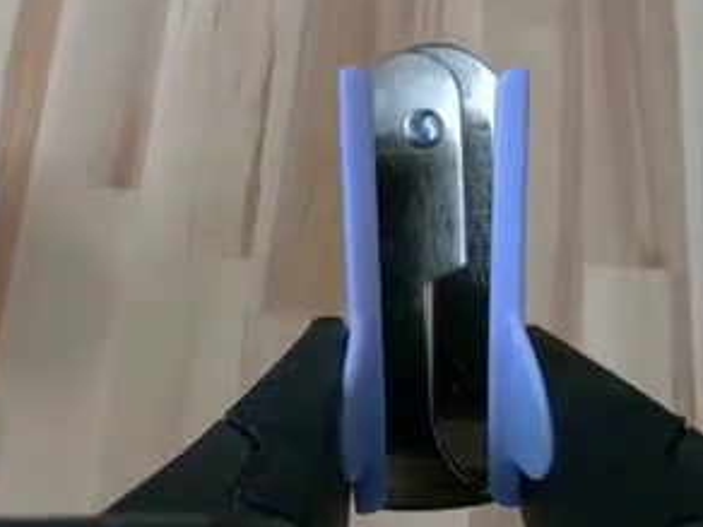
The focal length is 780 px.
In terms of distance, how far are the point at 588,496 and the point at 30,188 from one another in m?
0.283

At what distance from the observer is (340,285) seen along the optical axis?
0.309 m

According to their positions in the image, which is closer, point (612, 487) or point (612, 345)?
point (612, 487)

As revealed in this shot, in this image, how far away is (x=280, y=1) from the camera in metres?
0.338

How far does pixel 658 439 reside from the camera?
0.072 meters

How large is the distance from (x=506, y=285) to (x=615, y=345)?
237mm

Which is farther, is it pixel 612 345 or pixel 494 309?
pixel 612 345

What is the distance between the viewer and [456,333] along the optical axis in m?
0.094

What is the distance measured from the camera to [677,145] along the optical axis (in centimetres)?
33.5

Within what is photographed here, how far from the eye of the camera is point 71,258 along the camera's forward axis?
0.995 ft

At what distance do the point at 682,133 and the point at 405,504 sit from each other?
0.291 m

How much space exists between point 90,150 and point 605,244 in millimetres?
214

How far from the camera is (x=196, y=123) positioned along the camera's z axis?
0.321 meters

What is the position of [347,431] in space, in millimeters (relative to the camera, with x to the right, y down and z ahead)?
(0, 18, 86)

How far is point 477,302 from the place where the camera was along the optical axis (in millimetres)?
94

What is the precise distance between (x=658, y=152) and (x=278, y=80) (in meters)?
0.167

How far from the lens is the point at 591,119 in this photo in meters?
0.335

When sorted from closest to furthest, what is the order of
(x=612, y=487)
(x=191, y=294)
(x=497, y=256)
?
(x=612, y=487), (x=497, y=256), (x=191, y=294)

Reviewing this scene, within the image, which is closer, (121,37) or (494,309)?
(494,309)

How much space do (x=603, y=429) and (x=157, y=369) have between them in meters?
0.243

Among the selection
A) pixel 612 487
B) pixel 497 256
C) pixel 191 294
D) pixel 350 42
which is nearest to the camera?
pixel 612 487

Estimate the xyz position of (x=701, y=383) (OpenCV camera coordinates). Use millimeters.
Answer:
(140, 48, 310)

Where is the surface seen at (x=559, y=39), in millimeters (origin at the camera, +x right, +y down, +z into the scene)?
(93, -100, 343)
